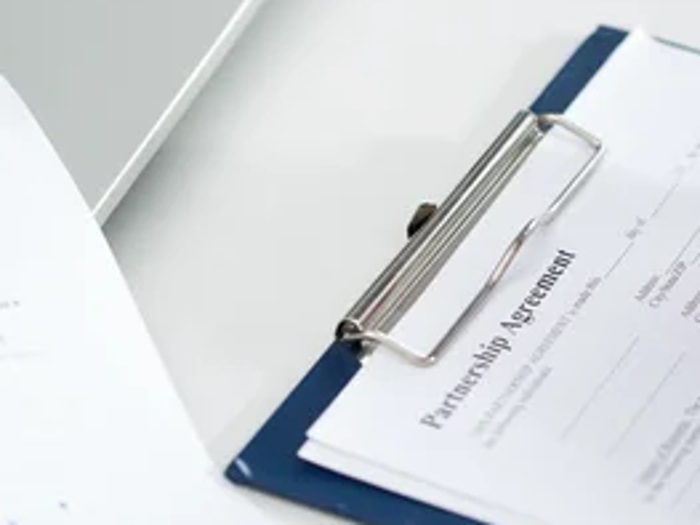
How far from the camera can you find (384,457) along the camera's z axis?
730mm

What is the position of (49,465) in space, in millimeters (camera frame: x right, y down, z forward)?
(-113, 76, 728)

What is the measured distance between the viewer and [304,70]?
96 cm

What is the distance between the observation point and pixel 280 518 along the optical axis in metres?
0.73

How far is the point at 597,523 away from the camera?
0.70m

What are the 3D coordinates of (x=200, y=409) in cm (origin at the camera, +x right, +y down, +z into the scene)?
(-6, 6, 78)

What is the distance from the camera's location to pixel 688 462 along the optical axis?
2.34 ft

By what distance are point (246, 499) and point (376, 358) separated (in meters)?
0.09

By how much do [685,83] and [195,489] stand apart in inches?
12.9

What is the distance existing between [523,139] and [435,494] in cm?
22

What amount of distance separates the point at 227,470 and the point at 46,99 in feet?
0.79

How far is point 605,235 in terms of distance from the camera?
0.83 metres

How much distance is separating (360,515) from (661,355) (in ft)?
0.46

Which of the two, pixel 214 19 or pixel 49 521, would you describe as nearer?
pixel 49 521

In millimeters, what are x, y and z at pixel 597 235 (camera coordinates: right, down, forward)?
(107, -12, 826)

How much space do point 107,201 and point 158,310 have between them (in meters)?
0.06

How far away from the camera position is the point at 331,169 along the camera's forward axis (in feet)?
2.94

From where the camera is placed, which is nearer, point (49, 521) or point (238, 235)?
point (49, 521)

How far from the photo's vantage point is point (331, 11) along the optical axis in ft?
3.26

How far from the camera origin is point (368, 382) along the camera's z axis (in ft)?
2.51

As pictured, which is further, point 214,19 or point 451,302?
point 214,19
